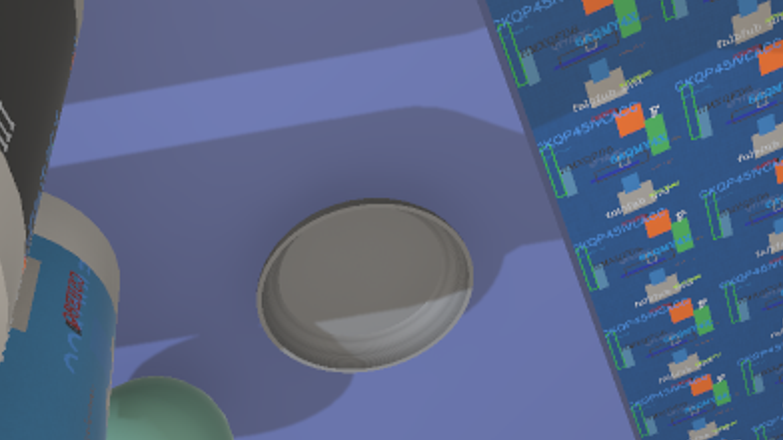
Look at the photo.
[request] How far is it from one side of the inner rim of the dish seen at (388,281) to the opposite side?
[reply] About 4.9 centimetres.
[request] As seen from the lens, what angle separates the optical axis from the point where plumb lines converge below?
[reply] About 38 degrees.
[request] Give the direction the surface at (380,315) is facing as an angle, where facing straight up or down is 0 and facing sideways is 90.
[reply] About 0 degrees.
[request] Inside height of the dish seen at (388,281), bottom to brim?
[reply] About 0.7 centimetres.
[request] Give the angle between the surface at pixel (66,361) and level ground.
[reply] About 90 degrees.
